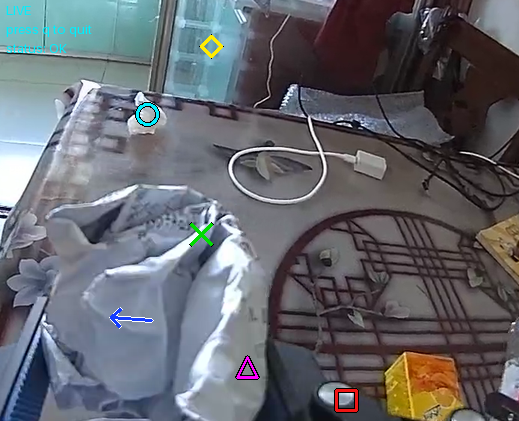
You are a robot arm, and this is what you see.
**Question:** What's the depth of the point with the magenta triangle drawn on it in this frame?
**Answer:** It's 3.4 in away.

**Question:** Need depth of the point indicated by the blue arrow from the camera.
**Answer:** The depth is 3.4 in.

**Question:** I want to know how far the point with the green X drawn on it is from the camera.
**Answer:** It's roughly 4.0 in from the lens.

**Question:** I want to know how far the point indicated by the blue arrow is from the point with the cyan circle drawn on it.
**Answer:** It comes to 20.1 in.

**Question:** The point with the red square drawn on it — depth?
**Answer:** It's roughly 3.2 in from the lens.

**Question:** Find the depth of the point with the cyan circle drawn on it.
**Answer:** Depth: 22.2 in.

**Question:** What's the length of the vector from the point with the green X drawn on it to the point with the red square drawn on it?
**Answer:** roughly 1.8 in

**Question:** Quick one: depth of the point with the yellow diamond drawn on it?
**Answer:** It's about 45.4 in away.

